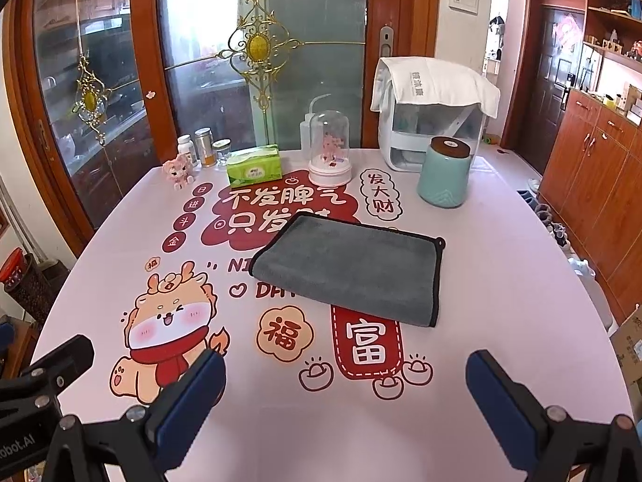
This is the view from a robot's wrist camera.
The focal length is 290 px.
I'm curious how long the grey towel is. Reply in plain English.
I make the grey towel about 305 millimeters.
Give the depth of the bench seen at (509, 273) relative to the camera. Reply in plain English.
Roughly 481 millimeters from the viewpoint.
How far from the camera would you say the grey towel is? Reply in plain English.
The camera is 467 millimeters from the grey towel.
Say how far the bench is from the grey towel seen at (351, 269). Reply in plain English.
I get 300 millimeters.
